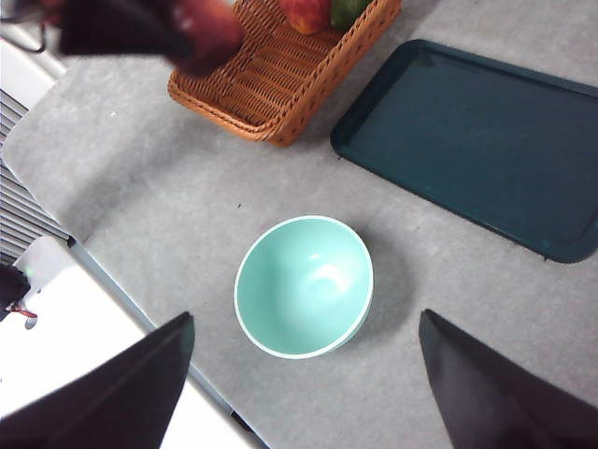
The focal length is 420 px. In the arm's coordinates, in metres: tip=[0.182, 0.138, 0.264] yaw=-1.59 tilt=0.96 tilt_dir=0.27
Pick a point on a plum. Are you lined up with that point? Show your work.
Plum: pixel (206, 28)
Going straight down, the gripper lands at: (425, 418)
Offset right in the image ≈ -0.093 m
Offset up in the image ≈ 0.233 m
Image right, in the arm's axes = (cos(yaw), sin(yaw)) = (cos(-1.59), sin(-1.59)) = (-0.019, -1.000)
Image up, in the arm's axes = (-sin(yaw), cos(yaw)) = (1.000, -0.019)
Move = offset right × image right + offset up × image up = -0.093 × (-0.019, -1.000) + 0.233 × (1.000, -0.019) = (0.235, 0.089) m
Goal = tip + move = (0.182, 0.138) + (0.235, 0.089) = (0.417, 0.227) m
Length of the move = √(0.235² + 0.089²) = 0.251 m
Lined up (within 0.02 m)? 0.251 ≥ 0.02, so no
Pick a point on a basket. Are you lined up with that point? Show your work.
Basket: pixel (272, 83)
Going straight down, the gripper lands at: (425, 418)
Offset right in the image ≈ -0.130 m
Offset up in the image ≈ 0.375 m
Image right, in the arm's axes = (cos(yaw), sin(yaw)) = (cos(-1.59), sin(-1.59)) = (-0.019, -1.000)
Image up, in the arm's axes = (-sin(yaw), cos(yaw)) = (1.000, -0.019)
Move = offset right × image right + offset up × image up = -0.130 × (-0.019, -1.000) + 0.375 × (1.000, -0.019) = (0.377, 0.123) m
Goal = tip + move = (0.182, 0.138) + (0.377, 0.123) = (0.559, 0.261) m
Length of the move = √(0.377² + 0.123²) = 0.397 m
Lined up (within 0.02 m)? 0.397 ≥ 0.02, so no
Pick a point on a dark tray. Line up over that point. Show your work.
Dark tray: pixel (477, 141)
Going straight down, the gripper lands at: (425, 418)
Offset right in the image ≈ 0.081 m
Offset up in the image ≈ 0.233 m
Image right, in the arm's axes = (cos(yaw), sin(yaw)) = (cos(-1.59), sin(-1.59)) = (-0.019, -1.000)
Image up, in the arm's axes = (-sin(yaw), cos(yaw)) = (1.000, -0.019)
Move = offset right × image right + offset up × image up = 0.081 × (-0.019, -1.000) + 0.233 × (1.000, -0.019) = (0.231, -0.085) m
Goal = tip + move = (0.182, 0.138) + (0.231, -0.085) = (0.413, 0.053) m
Length of the move = √(0.231² + (-0.085)²) = 0.246 m
Already lined up (within 0.02 m)? 0.246 ≥ 0.02, so no
